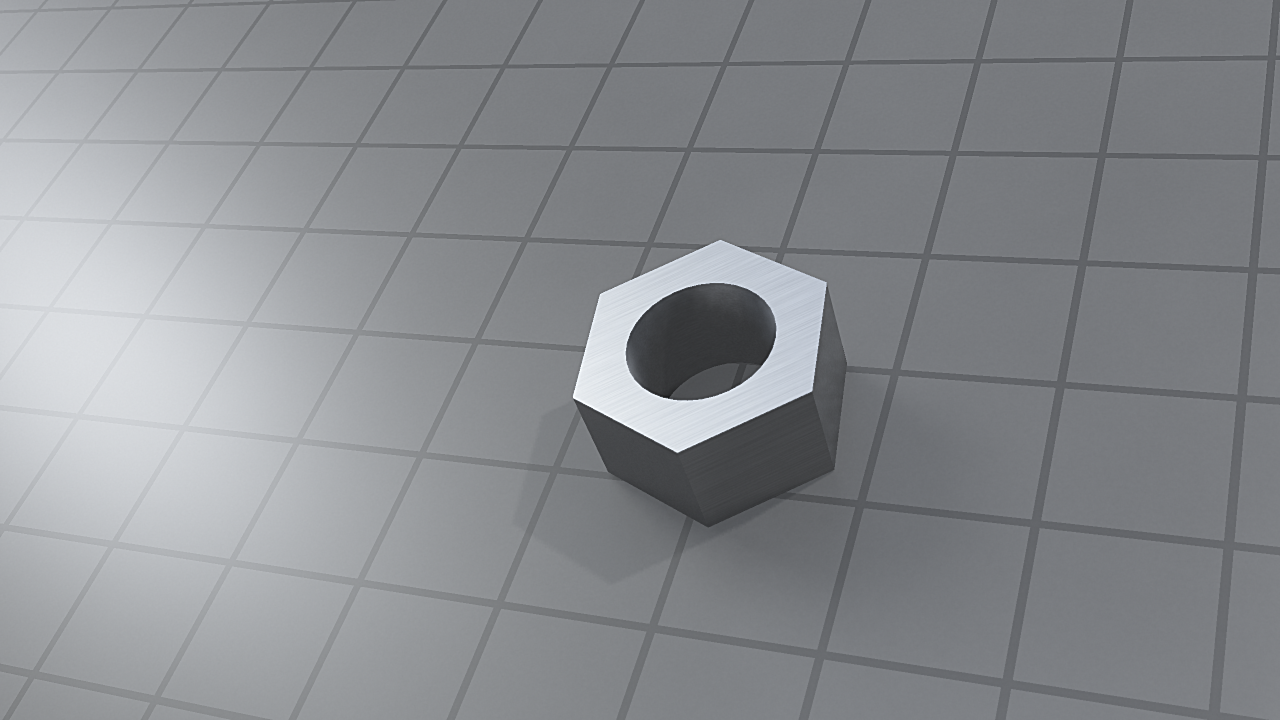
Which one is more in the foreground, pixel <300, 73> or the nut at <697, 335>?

nut at <697, 335>

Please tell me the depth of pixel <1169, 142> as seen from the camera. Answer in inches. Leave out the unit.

10.2

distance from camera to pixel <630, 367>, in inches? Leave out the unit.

9.2

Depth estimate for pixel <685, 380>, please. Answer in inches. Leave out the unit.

10.0

